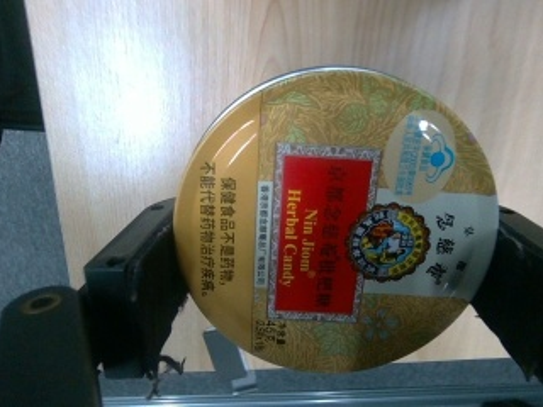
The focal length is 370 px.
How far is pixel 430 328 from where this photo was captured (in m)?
0.08

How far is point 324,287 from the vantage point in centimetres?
7.7

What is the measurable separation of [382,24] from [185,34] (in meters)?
0.11

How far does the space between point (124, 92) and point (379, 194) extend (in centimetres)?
18.2

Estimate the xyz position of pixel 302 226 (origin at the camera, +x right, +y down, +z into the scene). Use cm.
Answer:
(0.6, 0.5, 7.3)

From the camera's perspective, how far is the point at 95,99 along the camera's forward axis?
209 millimetres

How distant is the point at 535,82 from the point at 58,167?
29.2 cm

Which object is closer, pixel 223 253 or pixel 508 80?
pixel 223 253

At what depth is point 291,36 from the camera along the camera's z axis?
0.20 m

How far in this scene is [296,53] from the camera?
20.7 cm

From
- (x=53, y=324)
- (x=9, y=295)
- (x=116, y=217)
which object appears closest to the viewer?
(x=53, y=324)

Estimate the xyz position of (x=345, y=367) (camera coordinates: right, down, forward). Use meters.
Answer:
(0.017, 0.037, 0.083)

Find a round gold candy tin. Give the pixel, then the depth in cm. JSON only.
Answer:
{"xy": [328, 211], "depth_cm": 7.2}

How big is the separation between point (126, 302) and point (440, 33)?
0.725 feet

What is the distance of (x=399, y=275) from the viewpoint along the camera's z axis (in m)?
0.08

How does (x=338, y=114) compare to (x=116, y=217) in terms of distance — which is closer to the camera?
(x=338, y=114)

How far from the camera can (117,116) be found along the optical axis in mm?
212

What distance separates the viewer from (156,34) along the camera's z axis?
0.20 m
